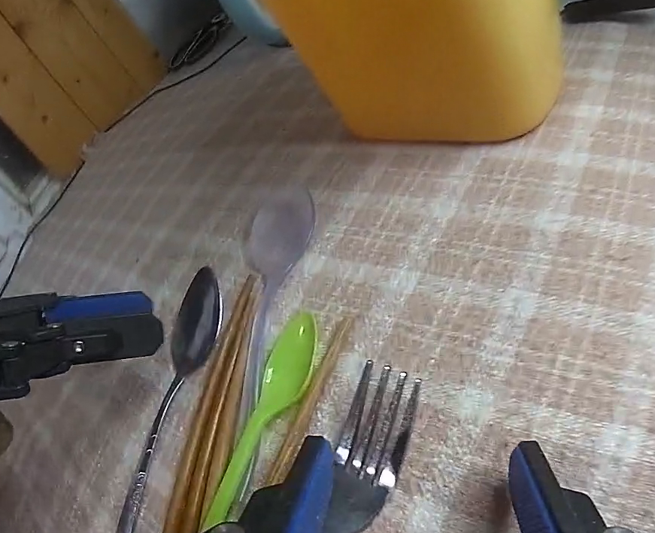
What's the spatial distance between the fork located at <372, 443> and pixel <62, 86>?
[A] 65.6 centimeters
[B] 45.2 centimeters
[A] 65.6 centimeters
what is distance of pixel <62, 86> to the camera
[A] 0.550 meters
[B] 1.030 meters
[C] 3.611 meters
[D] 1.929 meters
[A] 0.550 meters
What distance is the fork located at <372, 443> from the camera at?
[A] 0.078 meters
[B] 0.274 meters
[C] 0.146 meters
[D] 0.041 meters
[C] 0.146 meters
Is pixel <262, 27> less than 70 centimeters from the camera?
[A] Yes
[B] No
[A] Yes
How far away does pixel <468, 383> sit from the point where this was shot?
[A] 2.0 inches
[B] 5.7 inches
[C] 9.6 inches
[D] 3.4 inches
[B] 5.7 inches
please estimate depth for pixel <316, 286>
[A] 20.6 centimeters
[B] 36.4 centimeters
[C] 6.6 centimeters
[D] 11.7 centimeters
[A] 20.6 centimeters
